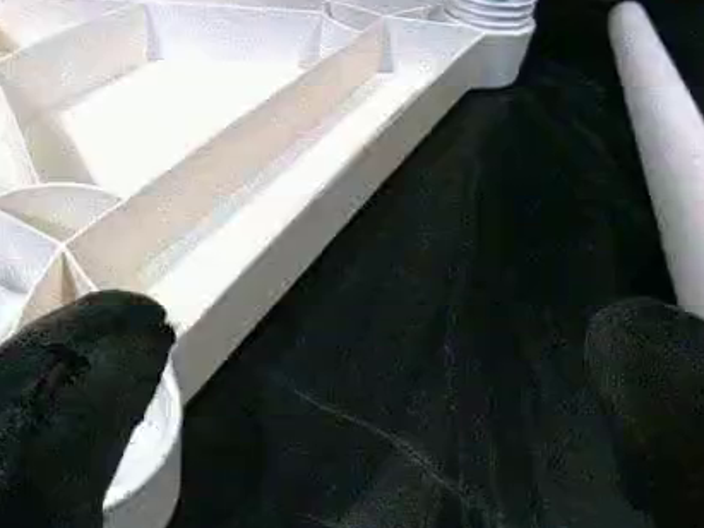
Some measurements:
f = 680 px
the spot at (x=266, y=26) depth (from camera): 403 millimeters.
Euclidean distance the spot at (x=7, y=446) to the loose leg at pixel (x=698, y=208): 298 millimeters.
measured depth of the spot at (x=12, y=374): 69 millimeters.
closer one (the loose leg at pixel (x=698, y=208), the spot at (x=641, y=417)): The spot at (x=641, y=417).
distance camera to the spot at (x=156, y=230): 251 millimeters.
